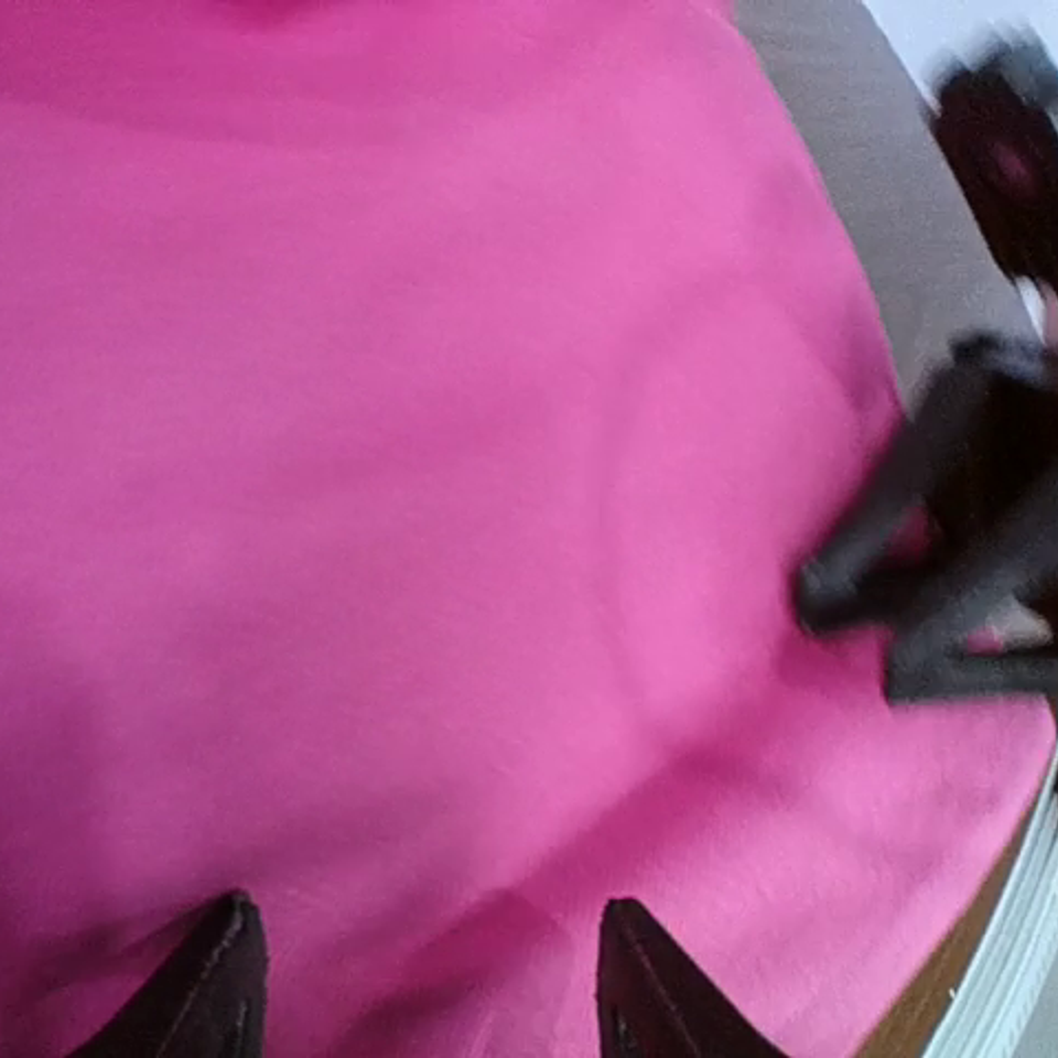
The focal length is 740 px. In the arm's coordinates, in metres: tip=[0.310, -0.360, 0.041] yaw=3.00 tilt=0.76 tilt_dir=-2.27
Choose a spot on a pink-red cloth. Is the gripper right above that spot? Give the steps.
Pink-red cloth: pixel (316, 508)
Going straight down, the gripper lands at: (392, 912)
Gap right in the picture ≈ -0.016 m
Gap up in the picture ≈ 0.059 m
Picture right, in the arm's axes = (cos(yaw), sin(yaw)) = (cos(3.00), sin(3.00)) = (-0.990, 0.141)
Picture up, in the arm's axes = (-sin(yaw), cos(yaw)) = (-0.141, -0.990)
Move = gap right * picture right + gap up * picture up = -0.016 * (-0.990, 0.141) + 0.059 * (-0.141, -0.990) = (0.008, -0.061) m
New position = tip + move = (0.310, -0.360) + (0.008, -0.061) = (0.318, -0.421) m
Length of the move = sqrt(0.008^2 + (-0.061)^2) = 0.062 m
Lined up (within 0.02 m)? 0.062 >= 0.02, so no
